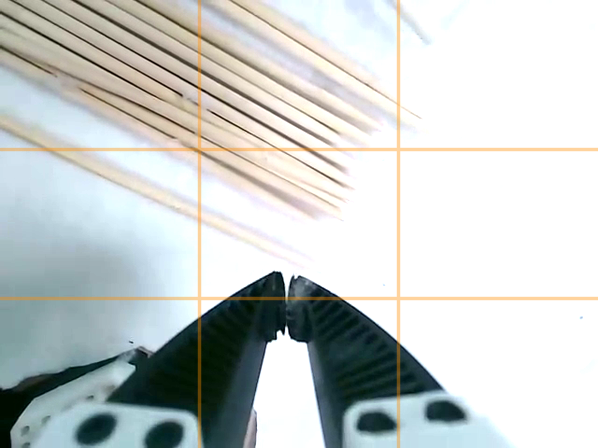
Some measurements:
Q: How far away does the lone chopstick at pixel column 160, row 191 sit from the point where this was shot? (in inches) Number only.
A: 8.0
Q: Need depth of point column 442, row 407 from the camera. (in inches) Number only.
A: 3.1
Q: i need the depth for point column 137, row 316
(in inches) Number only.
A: 8.6
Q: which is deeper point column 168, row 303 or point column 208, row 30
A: point column 168, row 303
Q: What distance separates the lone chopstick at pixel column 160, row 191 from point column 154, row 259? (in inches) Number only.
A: 1.4
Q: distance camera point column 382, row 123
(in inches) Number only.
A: 8.1
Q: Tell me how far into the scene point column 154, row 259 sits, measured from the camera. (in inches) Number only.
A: 8.3
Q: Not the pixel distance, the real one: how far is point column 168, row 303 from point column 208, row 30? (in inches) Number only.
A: 5.2
